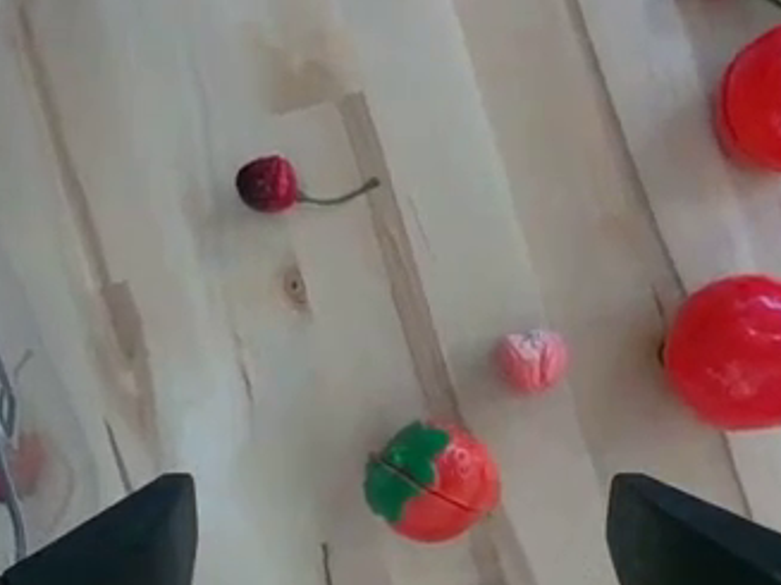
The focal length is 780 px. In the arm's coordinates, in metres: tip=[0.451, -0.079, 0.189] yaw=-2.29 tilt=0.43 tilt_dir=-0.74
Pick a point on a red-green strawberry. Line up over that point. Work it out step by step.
Red-green strawberry: at (431, 481)
Spot straight below the gripper: (374, 460)
Gap right in the picture ≈ 0.018 m
Gap up in the picture ≈ -0.005 m
Picture right, in the arm's axes = (cos(yaw), sin(yaw)) = (cos(-2.29), sin(-2.29)) = (-0.659, -0.752)
Picture up, in the arm's axes = (-sin(yaw), cos(yaw)) = (0.752, -0.659)
Move = gap right × picture right + gap up × picture up = 0.018 × (-0.659, -0.752) + (-0.005) × (0.752, -0.659) = (-0.016, -0.010) m
Target = tip + move = (0.451, -0.079) + (-0.016, -0.010) = (0.435, -0.089) m
Distance to move = √((-0.016)² + (-0.010)²) = 0.019 m
Already lined up (within 0.02 m)? 0.019 < 0.02, so yes
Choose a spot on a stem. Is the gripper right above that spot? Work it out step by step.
Stem: at (371, 185)
Spot straight below the gripper: (374, 460)
Gap right in the picture ≈ -0.001 m
Gap up in the picture ≈ 0.107 m
Picture right, in the arm's axes = (cos(yaw), sin(yaw)) = (cos(-2.29), sin(-2.29)) = (-0.659, -0.752)
Picture up, in the arm's axes = (-sin(yaw), cos(yaw)) = (0.752, -0.659)
Move = gap right × picture right + gap up × picture up = -0.001 × (-0.659, -0.752) + 0.107 × (0.752, -0.659) = (0.081, -0.070) m
Target = tip + move = (0.451, -0.079) + (0.081, -0.070) = (0.532, -0.149) m
Distance to move = √(0.081² + (-0.070)²) = 0.107 m
Lined up (within 0.02 m)? 0.107 ≥ 0.02, so no
